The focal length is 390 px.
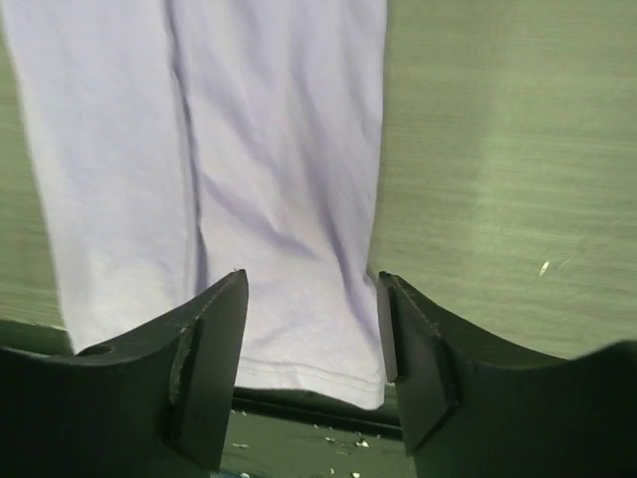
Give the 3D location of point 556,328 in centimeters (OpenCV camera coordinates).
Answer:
(14.4, 5.4, 23.5)

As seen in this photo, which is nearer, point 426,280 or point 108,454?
point 108,454

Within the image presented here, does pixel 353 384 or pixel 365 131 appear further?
pixel 353 384

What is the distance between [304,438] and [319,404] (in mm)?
29

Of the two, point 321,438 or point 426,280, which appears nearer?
point 426,280

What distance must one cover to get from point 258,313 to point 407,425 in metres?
0.159

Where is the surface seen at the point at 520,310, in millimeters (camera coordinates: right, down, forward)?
(122, 44, 236)

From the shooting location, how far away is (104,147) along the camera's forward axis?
0.250 metres

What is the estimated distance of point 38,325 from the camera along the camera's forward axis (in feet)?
0.962

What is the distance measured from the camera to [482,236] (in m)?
0.228

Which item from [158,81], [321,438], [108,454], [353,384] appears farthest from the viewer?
[321,438]

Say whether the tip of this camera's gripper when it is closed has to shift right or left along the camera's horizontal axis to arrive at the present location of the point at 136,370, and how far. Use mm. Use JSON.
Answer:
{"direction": "left", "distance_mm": 27}

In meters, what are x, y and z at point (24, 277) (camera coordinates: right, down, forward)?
(-0.218, 0.029, 0.284)

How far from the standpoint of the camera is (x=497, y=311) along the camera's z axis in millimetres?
238

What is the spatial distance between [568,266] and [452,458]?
0.628 feet

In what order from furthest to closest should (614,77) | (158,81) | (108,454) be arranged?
(158,81)
(614,77)
(108,454)

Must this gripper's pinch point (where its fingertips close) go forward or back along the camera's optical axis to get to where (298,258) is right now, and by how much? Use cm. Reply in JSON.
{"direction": "forward", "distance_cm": 9.6}

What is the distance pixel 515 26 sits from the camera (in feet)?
0.656

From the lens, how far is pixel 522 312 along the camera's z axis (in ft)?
0.773

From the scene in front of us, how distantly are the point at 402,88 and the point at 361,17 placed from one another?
4.3cm

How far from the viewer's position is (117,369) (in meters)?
0.057

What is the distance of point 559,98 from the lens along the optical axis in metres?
0.205

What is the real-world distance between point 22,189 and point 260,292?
0.595 ft

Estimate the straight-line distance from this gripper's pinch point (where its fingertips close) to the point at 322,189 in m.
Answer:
0.098

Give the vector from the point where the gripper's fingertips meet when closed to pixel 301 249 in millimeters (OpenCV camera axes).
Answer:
(-9, -11, 95)

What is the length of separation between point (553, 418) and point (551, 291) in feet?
0.698

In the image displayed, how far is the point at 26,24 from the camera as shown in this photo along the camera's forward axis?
0.779 feet
